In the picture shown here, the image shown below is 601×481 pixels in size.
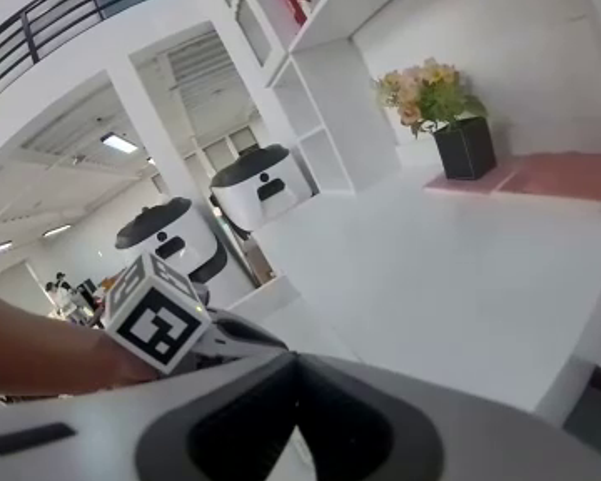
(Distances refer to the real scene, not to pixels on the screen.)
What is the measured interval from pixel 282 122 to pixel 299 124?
0.725m

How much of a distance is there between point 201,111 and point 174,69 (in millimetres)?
1627

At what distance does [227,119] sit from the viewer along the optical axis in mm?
4551

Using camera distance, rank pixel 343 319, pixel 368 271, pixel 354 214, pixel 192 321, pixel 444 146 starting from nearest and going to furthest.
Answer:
1. pixel 192 321
2. pixel 343 319
3. pixel 368 271
4. pixel 444 146
5. pixel 354 214

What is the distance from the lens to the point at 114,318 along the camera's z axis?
170mm

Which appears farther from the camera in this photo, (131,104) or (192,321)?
(131,104)

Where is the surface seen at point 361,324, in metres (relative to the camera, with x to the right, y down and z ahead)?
(0.082, 0.115, 0.329)

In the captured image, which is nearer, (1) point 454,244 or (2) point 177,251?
(1) point 454,244

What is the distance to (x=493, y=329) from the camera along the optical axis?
0.710ft

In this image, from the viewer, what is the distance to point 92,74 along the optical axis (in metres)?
1.481

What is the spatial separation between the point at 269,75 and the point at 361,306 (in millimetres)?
894

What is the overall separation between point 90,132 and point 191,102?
157.1 centimetres

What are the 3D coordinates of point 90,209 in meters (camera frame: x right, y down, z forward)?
(-4.598, -0.651, 4.617)

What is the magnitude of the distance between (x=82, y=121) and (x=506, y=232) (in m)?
3.764

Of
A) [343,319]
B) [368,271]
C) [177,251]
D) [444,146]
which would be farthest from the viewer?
[177,251]

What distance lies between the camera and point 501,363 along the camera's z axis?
18.4cm

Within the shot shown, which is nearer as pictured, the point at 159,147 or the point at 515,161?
the point at 515,161

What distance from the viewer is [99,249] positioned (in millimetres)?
4975

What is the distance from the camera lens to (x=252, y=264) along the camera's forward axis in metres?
1.190

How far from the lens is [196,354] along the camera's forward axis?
208mm

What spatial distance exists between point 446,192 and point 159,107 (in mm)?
3916

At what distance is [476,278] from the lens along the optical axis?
0.285 meters

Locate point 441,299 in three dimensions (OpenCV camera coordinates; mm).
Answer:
(178, 76, 291)
